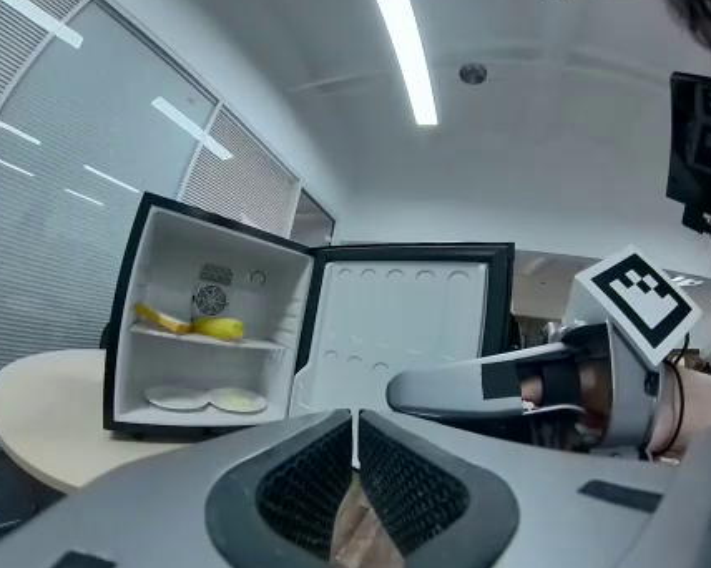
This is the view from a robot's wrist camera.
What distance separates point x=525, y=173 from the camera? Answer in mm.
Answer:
2375 mm
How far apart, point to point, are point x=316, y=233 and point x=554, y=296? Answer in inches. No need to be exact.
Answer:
147 in
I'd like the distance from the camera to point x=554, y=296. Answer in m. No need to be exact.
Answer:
3.40 m
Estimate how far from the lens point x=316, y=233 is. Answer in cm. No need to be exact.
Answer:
296 cm
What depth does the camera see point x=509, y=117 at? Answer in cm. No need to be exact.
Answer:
214 cm
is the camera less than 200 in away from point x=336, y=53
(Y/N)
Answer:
Y
